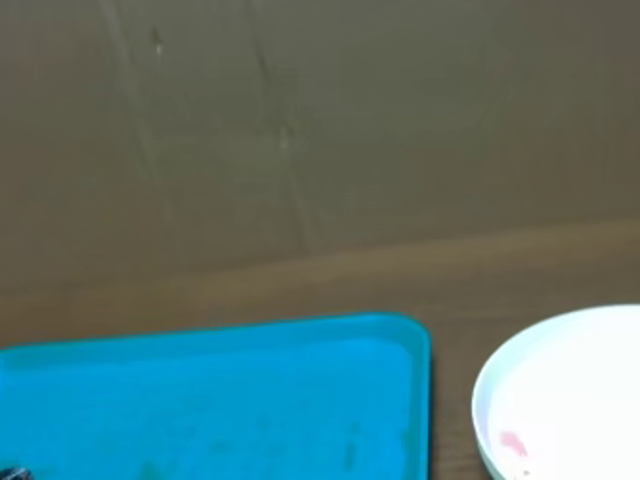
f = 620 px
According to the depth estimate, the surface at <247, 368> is 18.5 inches from the camera.
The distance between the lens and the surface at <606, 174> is 22.4 inches.
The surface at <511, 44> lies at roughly 21.5 inches from the camera.
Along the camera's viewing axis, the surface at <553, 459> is 12.4 inches out.
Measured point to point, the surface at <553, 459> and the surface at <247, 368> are 9.3 inches apart.
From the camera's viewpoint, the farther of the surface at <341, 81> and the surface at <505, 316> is the surface at <341, 81>.
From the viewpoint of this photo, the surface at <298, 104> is 23.6 inches away.
